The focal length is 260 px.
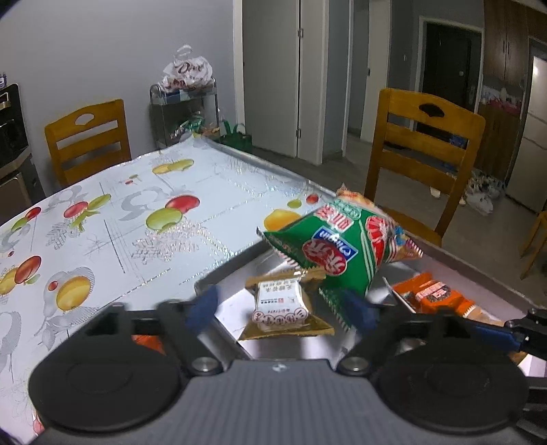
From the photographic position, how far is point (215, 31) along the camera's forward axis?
1190 millimetres

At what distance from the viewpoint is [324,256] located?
19.3 cm

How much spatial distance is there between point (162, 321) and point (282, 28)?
2.671 m

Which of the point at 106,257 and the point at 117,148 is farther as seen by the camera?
the point at 117,148

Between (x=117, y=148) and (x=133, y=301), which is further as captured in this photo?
(x=117, y=148)

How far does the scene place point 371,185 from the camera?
3.293 ft

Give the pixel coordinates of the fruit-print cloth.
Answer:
[136, 219]

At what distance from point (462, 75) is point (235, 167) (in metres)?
4.046

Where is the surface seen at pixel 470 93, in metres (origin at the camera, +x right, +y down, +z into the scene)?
(2.801, -1.962, 2.504)

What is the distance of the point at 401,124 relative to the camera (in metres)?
3.059

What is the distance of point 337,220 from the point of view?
0.653 feet

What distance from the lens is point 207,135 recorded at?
4.283 ft

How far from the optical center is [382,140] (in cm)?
89.9

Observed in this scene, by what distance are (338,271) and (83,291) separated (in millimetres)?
274

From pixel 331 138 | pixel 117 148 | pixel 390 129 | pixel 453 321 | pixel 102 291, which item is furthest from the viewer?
pixel 331 138

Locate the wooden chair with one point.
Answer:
[420, 154]

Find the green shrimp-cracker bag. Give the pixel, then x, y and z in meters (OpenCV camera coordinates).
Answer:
(338, 250), at (0.045, 0.016, 0.185)

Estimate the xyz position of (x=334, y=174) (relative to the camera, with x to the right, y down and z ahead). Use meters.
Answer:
(0.524, -0.507, 2.291)

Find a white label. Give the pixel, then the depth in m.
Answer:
(283, 304), 0.155 m

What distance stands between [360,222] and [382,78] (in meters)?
3.407

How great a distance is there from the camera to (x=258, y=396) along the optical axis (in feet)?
0.158
